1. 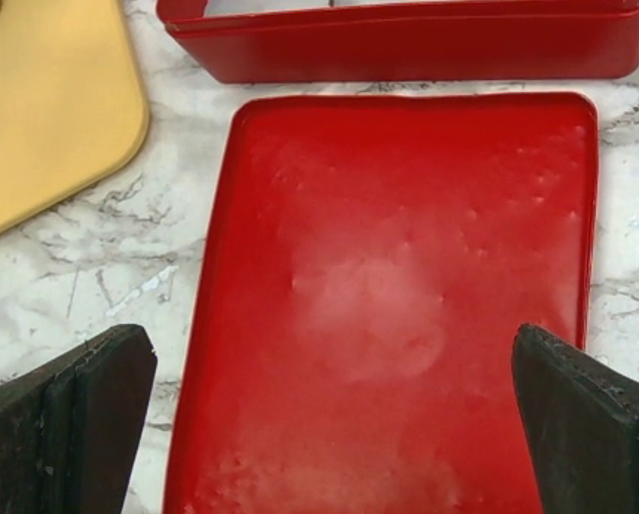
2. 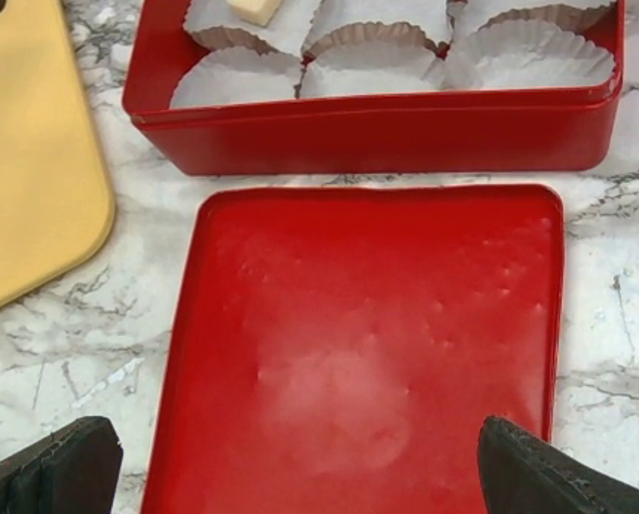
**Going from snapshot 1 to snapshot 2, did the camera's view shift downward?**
no

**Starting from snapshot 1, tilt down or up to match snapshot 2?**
up

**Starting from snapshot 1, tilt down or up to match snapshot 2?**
up

